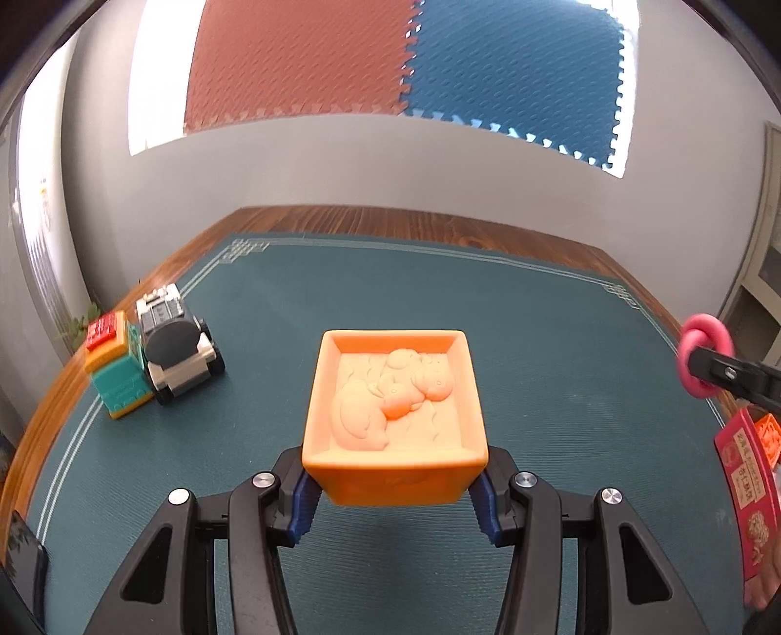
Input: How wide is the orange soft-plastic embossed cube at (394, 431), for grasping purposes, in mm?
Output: 54
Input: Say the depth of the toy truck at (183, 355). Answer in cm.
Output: 18.6
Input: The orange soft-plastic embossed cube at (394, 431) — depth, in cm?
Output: 9.1
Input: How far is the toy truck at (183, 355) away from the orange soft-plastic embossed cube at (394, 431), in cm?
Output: 18.6
